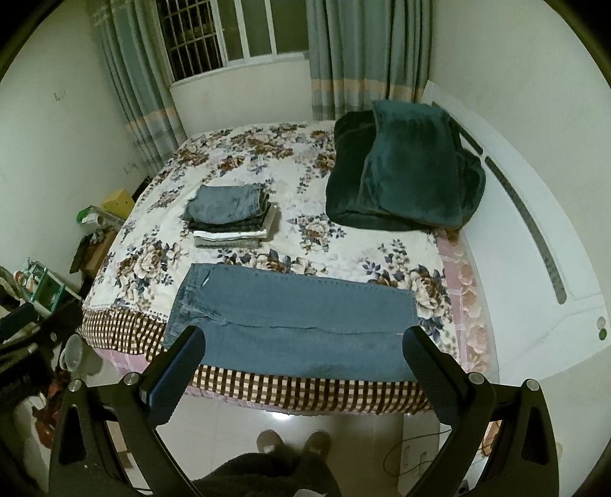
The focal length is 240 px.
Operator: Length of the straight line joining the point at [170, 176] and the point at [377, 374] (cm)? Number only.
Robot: 148.5
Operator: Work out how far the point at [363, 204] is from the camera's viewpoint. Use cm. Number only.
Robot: 78.6
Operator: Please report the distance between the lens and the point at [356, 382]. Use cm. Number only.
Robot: 56.3
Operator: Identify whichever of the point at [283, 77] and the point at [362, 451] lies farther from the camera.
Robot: point at [283, 77]
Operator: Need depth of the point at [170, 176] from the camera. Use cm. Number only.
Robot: 122.6
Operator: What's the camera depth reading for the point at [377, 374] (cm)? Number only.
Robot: 56.7
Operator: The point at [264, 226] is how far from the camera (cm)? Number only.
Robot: 81.3
